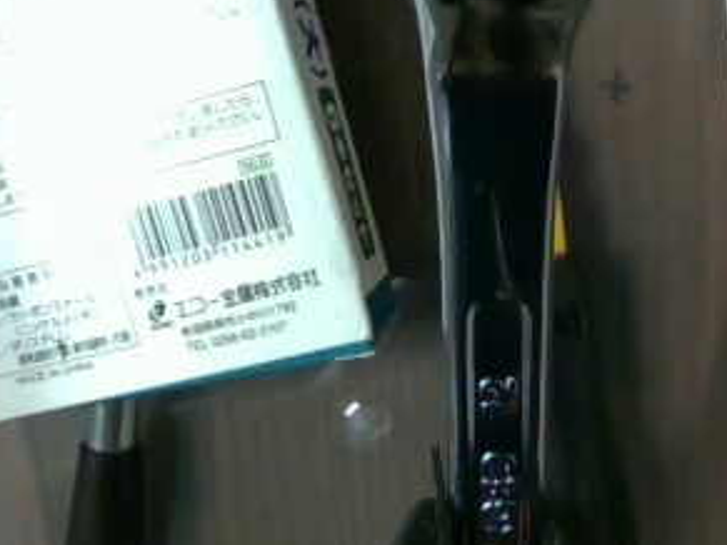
Point column 158, row 418 — depth? Use a full sentence.
Judging by eye, point column 158, row 418 is 185 millimetres from the camera.
Point column 16, row 178 — depth? Use a full sentence.
Judging by eye, point column 16, row 178 is 136 millimetres from the camera.
Point column 38, row 426 — depth? Use a full sentence.
Judging by eye, point column 38, row 426 is 193 millimetres from the camera.
Point column 715, row 331 — depth? Use a full sentence.
Judging by eye, point column 715, row 331 is 155 millimetres from the camera.
Point column 3, row 396 — depth? Use a full sentence.
Judging by eye, point column 3, row 396 is 146 millimetres from the camera.
